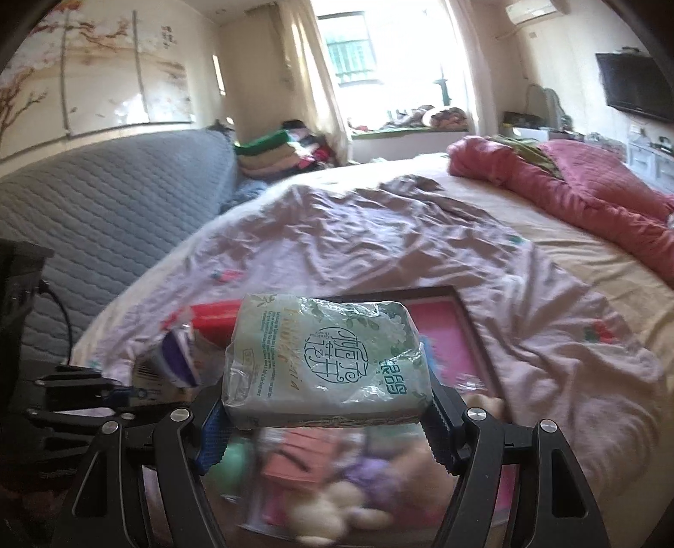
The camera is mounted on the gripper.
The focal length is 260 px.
how far past the green soft ball seen at x=235, y=462 is the spot at x=422, y=100, depth-wise around 2.774 m
In this picture, how far from the camera is the spot at x=510, y=103? around 2.188 m
Is the spot at x=459, y=425 nearer than 0.051 m to the camera or not? Write 1 for yes and 0 for no. 0
Relative to the camera, is the spot at x=232, y=78 nearer than the spot at x=221, y=193? Write 1 for yes and 0 for no. 0
For the spot at x=266, y=418 and the spot at x=464, y=344, whose distance to the camera is larger? the spot at x=464, y=344
